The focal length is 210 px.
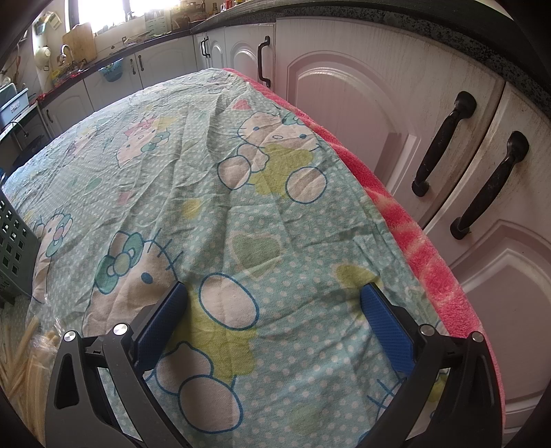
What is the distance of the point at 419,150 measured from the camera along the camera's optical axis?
0.17 m

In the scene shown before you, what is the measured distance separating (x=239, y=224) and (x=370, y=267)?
8.1 centimetres

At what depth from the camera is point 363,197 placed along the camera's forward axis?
0.14 metres

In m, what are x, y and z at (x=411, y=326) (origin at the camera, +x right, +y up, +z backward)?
(0.057, -0.041, -0.066)

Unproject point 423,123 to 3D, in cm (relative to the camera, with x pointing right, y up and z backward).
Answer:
(14.8, 10.2, -15.3)

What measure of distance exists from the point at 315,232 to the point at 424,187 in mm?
150

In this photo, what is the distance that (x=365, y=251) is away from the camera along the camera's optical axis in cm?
11.6

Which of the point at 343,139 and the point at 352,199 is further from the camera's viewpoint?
the point at 343,139

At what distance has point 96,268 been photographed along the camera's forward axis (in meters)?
0.10

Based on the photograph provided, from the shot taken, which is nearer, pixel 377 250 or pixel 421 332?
pixel 421 332

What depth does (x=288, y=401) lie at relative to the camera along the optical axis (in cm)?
7.1

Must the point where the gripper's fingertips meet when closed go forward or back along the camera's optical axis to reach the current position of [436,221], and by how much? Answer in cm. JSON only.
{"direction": "forward", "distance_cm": 5.0}

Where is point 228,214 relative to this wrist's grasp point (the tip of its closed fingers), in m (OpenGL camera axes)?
(-0.030, 0.044, -0.002)

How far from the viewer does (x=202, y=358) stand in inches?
3.25

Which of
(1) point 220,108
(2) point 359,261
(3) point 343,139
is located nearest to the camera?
(2) point 359,261

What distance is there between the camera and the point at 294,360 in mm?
83

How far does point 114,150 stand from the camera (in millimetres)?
191

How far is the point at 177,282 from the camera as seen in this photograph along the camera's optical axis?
0.326 ft

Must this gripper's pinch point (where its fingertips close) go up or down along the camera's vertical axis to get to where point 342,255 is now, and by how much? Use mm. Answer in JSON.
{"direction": "up", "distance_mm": 20}

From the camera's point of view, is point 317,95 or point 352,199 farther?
point 317,95

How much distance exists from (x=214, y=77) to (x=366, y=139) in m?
0.30

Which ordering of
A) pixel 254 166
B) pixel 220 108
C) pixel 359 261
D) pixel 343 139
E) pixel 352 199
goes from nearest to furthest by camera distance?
pixel 359 261 → pixel 352 199 → pixel 254 166 → pixel 220 108 → pixel 343 139

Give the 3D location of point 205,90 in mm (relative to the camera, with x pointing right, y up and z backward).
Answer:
(-110, 219, -276)

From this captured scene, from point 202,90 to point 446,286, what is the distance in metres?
0.39

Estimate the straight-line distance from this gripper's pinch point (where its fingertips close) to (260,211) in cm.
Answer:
4.7

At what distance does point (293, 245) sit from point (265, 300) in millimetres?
35

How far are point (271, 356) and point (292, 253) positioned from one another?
56 mm
